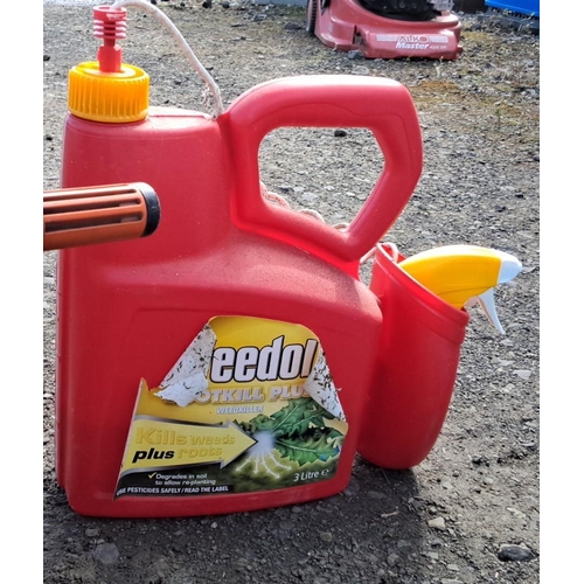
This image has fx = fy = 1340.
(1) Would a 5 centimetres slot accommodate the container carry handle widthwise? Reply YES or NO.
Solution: NO
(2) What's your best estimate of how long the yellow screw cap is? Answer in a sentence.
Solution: The estimate for the length of the yellow screw cap is 4.8 centimetres.
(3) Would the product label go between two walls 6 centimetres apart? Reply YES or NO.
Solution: NO
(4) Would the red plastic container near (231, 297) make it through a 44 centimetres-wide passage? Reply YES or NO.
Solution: YES
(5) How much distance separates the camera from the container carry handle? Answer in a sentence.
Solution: In camera coordinates, the container carry handle has a depth of 86.5 centimetres.
